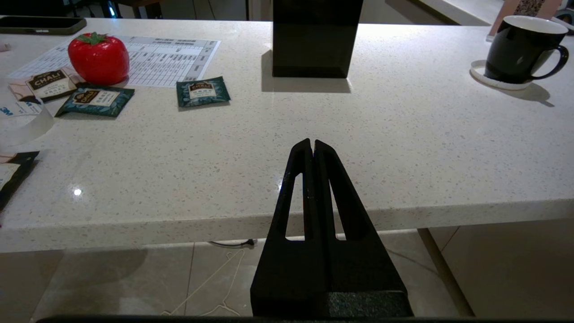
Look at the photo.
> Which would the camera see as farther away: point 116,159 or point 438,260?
point 438,260
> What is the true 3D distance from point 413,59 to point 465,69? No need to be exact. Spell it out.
ten centimetres
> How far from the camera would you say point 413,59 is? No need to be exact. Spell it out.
sixty-one centimetres
